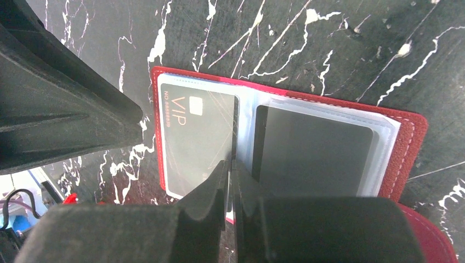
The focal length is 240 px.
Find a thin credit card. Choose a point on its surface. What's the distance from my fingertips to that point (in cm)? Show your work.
Where the fingertips would meet: at (229, 164), depth ≈ 14.9 cm
Thin credit card: at (312, 148), depth ≈ 11.0 cm
Forward = object depth - fingertip depth = 11.0 - 14.9 = -3.9 cm
Right of the fingertips ≈ 3.9 cm
Down from the fingertips ≈ -1.2 cm
Total distance = sqrt(forward^2 + right^2 + down^2) = sqrt((-3.9)^2 + 3.9^2 + (-1.2)^2) = 5.6 cm
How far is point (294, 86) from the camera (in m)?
0.119
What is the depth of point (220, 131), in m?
0.145
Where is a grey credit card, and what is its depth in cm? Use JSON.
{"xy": [199, 110], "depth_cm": 14.8}
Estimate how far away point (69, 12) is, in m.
0.221
